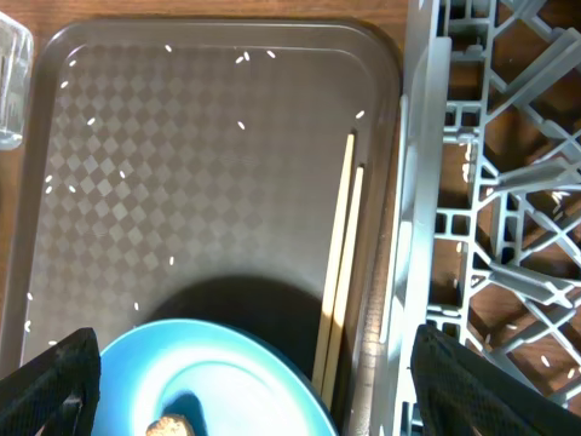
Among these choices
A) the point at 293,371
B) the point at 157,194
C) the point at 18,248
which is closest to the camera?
the point at 293,371

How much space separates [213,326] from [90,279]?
14.0cm

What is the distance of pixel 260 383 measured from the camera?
284mm

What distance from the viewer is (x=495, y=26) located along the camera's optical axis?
0.825 feet

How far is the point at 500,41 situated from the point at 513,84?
34mm

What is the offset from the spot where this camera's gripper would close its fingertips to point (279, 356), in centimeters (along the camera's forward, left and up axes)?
(13.9, -0.1, -4.8)

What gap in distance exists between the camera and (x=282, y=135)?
11.21 inches

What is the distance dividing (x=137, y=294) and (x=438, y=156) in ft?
0.807

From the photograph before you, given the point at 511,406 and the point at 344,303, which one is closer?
the point at 511,406

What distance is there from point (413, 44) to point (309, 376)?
223 mm

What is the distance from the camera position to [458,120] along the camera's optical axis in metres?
0.248

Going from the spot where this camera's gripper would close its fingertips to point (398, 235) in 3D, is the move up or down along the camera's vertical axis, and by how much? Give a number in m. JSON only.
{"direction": "up", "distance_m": 0.025}

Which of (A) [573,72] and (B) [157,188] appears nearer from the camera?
(A) [573,72]

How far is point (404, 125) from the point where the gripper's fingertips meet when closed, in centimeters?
18.1

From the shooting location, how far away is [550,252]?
24.4 cm

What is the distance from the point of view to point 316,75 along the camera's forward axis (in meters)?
0.280

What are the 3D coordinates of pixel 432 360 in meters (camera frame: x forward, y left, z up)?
(0.089, -0.031, -0.031)

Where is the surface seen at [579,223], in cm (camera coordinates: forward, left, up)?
(24.2, -16.8, -0.3)

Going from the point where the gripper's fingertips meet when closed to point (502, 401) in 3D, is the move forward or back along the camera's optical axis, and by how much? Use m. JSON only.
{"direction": "back", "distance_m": 0.025}

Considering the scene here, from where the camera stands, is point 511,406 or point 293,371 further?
point 293,371

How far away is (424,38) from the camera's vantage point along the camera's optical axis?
7.42 inches

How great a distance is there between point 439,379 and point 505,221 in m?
0.189

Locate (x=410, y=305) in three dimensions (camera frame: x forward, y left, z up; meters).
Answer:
(0.173, -0.051, -0.038)

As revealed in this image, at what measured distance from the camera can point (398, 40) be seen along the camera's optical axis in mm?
271

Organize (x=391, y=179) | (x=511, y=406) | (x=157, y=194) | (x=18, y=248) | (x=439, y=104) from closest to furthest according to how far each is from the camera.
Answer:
1. (x=511, y=406)
2. (x=439, y=104)
3. (x=391, y=179)
4. (x=157, y=194)
5. (x=18, y=248)

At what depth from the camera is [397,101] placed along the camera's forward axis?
260mm

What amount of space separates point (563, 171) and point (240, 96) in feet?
0.676
